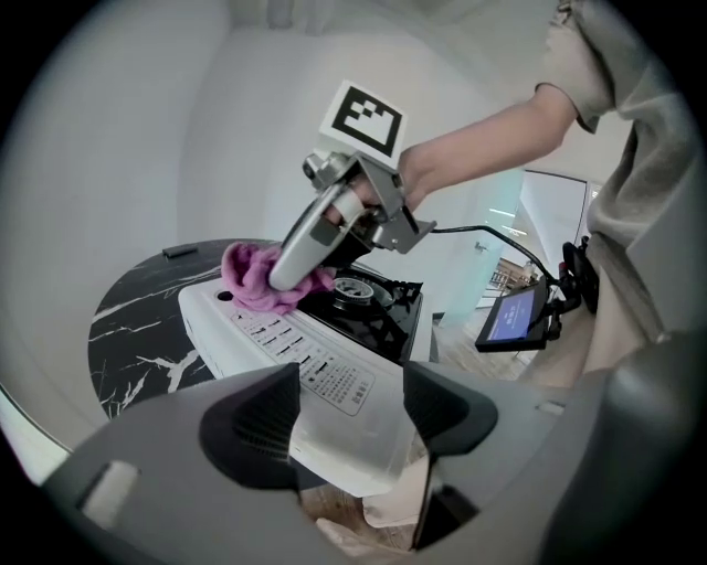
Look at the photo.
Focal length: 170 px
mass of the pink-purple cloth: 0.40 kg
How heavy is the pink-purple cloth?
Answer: The pink-purple cloth has a mass of 0.40 kg.
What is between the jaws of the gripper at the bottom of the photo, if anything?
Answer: The jaws at the bottom are open and do not appear to be holding anything.
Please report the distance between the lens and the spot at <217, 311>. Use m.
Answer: Looks like 0.13 metres.
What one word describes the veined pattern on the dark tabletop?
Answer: Marble
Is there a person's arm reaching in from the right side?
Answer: Yes, a bare forearm reaches in from the right.
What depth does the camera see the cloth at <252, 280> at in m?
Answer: That's 0.13 metres.
